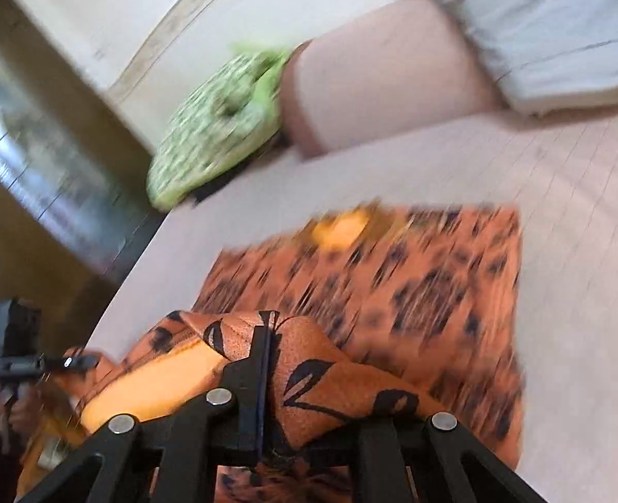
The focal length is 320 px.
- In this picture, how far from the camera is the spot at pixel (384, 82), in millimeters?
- 504 millimeters.
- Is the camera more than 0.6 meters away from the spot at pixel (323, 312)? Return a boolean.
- False
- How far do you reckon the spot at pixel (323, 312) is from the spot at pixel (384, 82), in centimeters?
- 42.5 centimeters.
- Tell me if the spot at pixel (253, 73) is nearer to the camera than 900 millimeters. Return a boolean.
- True
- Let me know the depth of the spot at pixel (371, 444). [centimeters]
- 6.5 centimeters.
